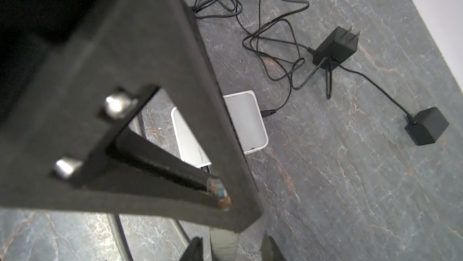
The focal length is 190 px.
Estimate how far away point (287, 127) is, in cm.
26.0
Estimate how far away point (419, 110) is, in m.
0.323
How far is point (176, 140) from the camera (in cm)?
22.4
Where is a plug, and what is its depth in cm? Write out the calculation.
Pixel: (337, 47)
Opposite edges: (328, 36), (346, 59)
Size in pixels = sqrt((346 - 328)**2 + (59 - 36)**2) = 29 px
True size ~ 3.9 cm
Depth = focal length * true size / size in pixels = 190 * 3.9 / 29 = 25.6 cm
